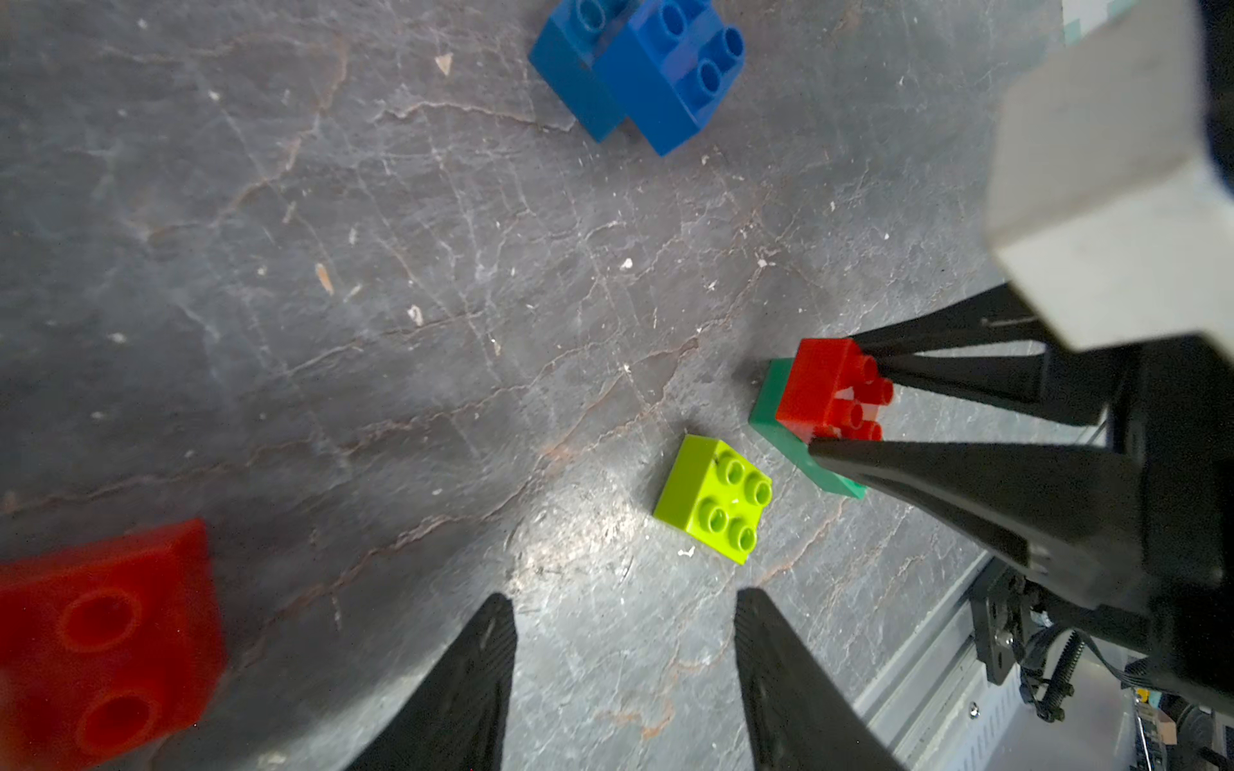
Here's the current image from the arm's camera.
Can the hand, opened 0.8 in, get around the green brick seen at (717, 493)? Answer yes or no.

No.

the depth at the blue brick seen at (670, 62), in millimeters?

117 mm.

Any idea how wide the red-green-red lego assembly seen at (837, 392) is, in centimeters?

3.5 cm.

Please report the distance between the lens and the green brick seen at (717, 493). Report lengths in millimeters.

148 mm.

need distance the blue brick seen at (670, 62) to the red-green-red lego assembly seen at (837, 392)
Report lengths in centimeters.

11.3 cm.

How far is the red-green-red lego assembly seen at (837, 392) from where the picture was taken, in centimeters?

15.5 cm.

